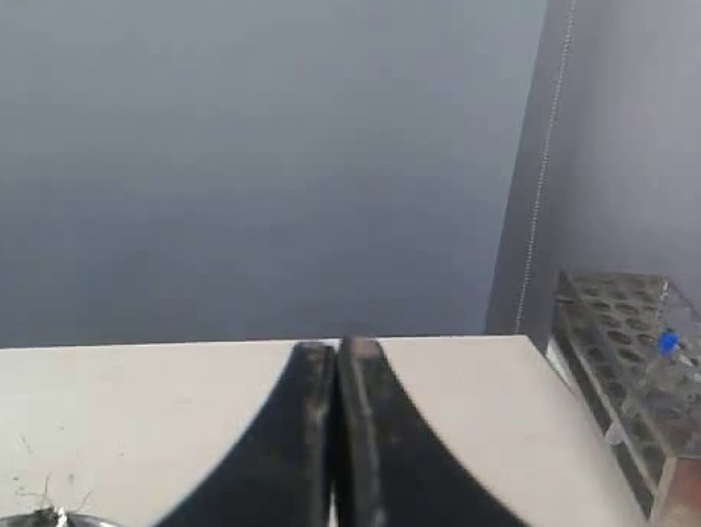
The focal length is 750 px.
Q: In this photo, does the test-tube rack at pixel (x=669, y=424) lie less than 100 cm from the point the shot was taken from? (yes/no)
A: Yes.
Q: What's the range from the camera to point (x=648, y=211) (centimetres)? Just the number.
A: 117.3
Q: Tell me the distance between the camera and point (x=66, y=482). In centimetres, please. Just the number.
A: 57.3
Q: Tell me the distance between the camera and point (x=584, y=412). In centimetres, please. Just the number.
A: 70.6
Q: Depth estimate for point (x=62, y=152), please. In centimetres, please. Just the number.
A: 91.1
Q: Which would the camera see as farther away: point (x=304, y=0) or point (x=352, y=318)?
A: point (x=352, y=318)
Q: Between the test-tube rack at pixel (x=669, y=424) and point (x=62, y=152), what's the distance (centimetres)? Just the number.
A: 72.6
